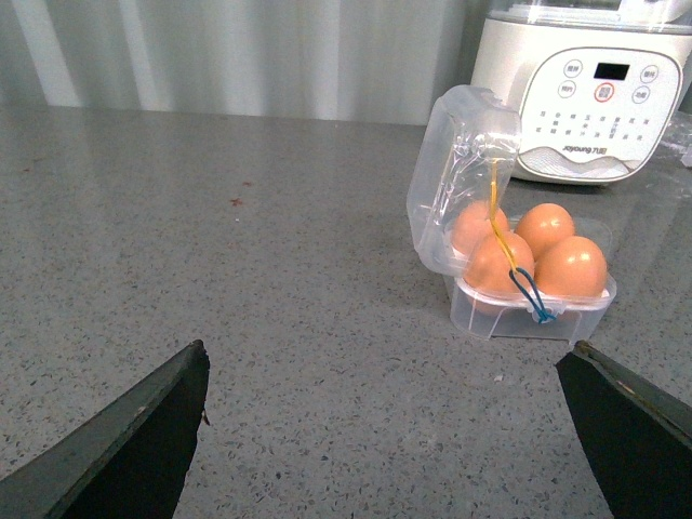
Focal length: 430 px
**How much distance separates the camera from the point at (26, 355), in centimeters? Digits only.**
24.4

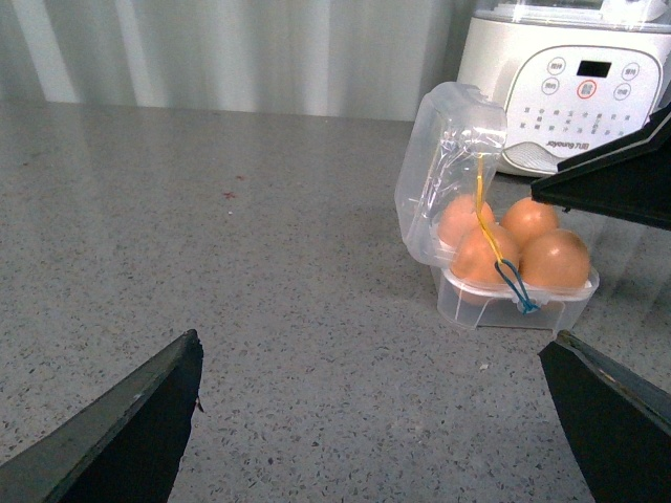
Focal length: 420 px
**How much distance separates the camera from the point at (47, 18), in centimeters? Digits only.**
66.1

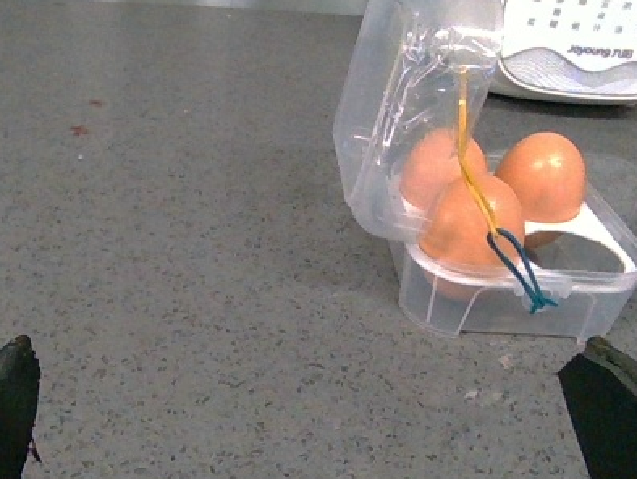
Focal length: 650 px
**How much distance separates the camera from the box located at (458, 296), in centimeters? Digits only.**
27.0

